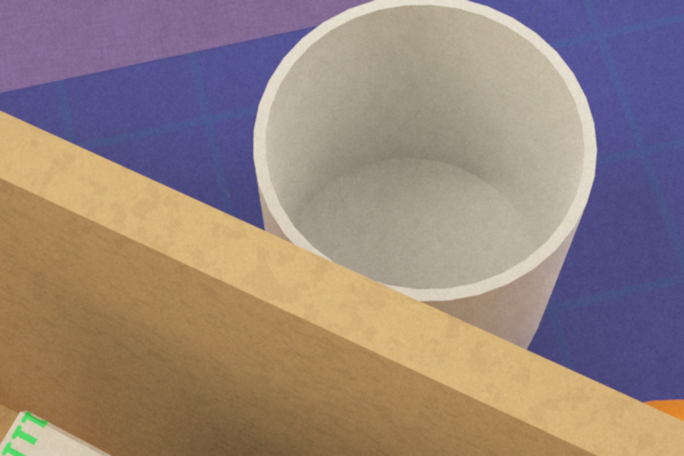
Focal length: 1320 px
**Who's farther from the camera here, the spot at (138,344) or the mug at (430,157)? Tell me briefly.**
The mug at (430,157).

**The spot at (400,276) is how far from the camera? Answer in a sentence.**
It's about 41.6 cm away.

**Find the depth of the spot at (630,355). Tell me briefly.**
40.9 cm from the camera.

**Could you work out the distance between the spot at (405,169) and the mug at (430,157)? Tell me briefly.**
~0.9 cm

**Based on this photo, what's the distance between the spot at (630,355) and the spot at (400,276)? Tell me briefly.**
About 7.6 cm, straight-line.

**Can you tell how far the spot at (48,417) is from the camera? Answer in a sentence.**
The depth is 37.8 cm.

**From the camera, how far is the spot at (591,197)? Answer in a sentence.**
Its depth is about 43.1 cm.

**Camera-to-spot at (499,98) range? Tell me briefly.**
Somewhere near 37.9 cm.

